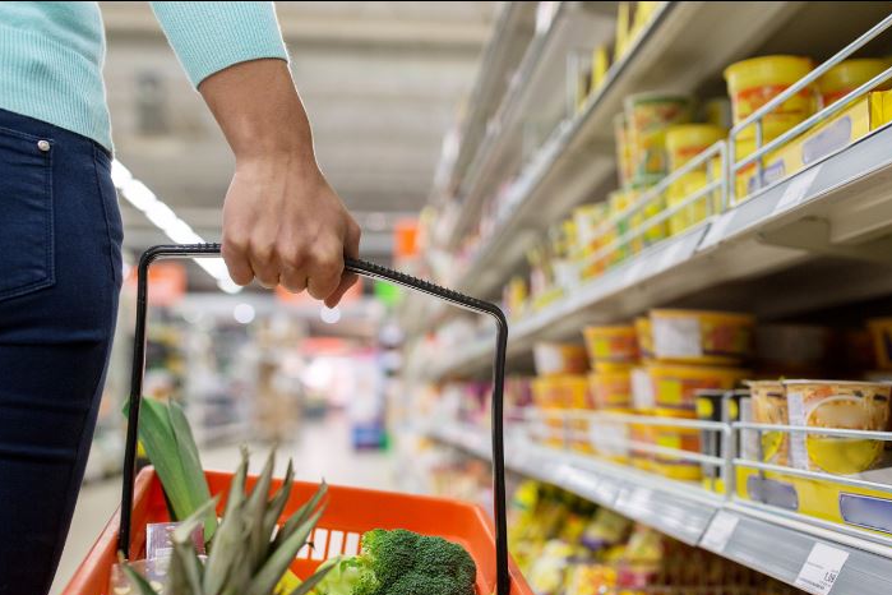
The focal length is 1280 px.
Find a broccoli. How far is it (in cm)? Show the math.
Pixel: (410, 575)
Edge pixels: (340, 562), (472, 589)
Size in pixels = √((472 − 340)² + (589 − 562)²) = 135 px
Physical size ≈ 11.2 cm
Depth = focal length × physical size ÷ size in pixels = 1280 × 11.2 ÷ 135 = 106.2 cm
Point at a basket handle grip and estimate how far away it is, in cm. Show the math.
Pixel: (356, 270)
Edge pixels: (134, 346), (502, 419)
Size in pixels = √((502 − 134)² + (419 − 346)²) = 375 px
Physical size ≈ 29.2 cm
Depth = focal length × physical size ÷ size in pixels = 1280 × 29.2 ÷ 375 = 99.7 cm
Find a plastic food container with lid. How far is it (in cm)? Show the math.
Pixel: (702, 336)
Edge pixels: (651, 331), (753, 338)
Size in pixels = √((753 − 651)² + (338 − 331)²) = 102 px
Physical size ≈ 12.7 cm
Depth = focal length × physical size ÷ size in pixels = 1280 × 12.7 ÷ 102 = 159.4 cm
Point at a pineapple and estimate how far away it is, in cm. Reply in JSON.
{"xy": [230, 579], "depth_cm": 82.3}
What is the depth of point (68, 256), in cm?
92.6
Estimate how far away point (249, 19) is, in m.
0.917
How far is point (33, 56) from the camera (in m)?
0.921
